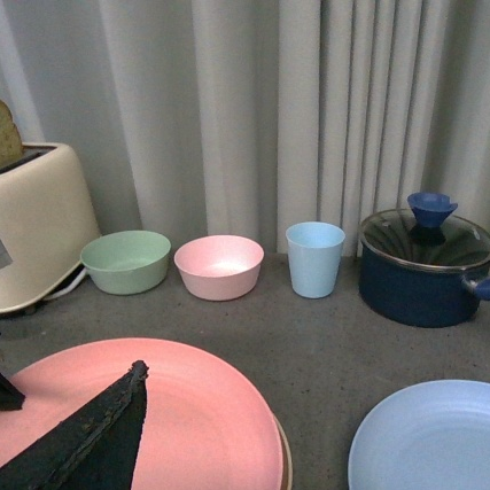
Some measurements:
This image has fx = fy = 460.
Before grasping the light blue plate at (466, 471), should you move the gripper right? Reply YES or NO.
YES
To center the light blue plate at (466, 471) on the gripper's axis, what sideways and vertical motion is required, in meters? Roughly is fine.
right by 0.13, down by 0.25
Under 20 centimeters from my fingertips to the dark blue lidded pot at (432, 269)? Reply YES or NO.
NO
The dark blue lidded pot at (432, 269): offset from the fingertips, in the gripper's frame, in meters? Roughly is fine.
right by 0.14, down by 0.17, forward by 0.36
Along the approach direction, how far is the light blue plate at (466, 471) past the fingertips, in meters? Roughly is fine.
0.17
